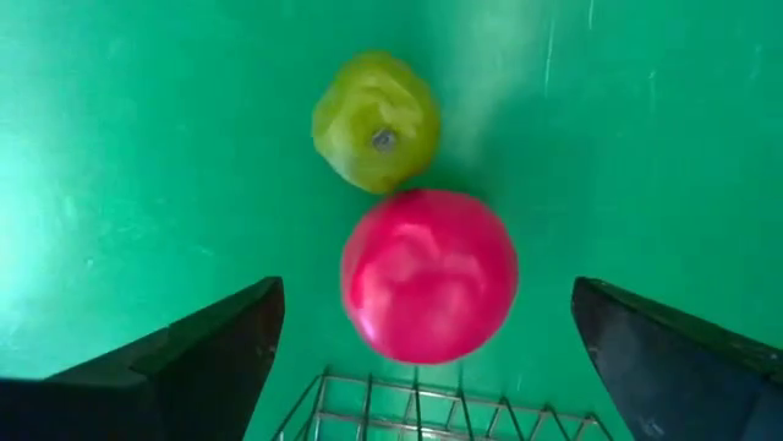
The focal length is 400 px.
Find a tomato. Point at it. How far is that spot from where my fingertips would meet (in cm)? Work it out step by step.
Where the fingertips would meet: at (431, 293), depth ~ 11.0 cm
Tomato: at (376, 121), depth ~ 12.7 cm
Ahead = object depth - fingertip depth = 12.7 - 11.0 = 1.7 cm
Right of the fingertips ~ -1.6 cm
Down from the fingertips ~ -5.2 cm
Distance = sqrt(ahead**2 + right**2 + down**2) = sqrt(1.7**2 + (-1.6)**2 + (-5.2)**2) = 5.7 cm
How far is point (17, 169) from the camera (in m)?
0.171
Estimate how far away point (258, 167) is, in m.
0.168
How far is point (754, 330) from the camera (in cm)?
19.6
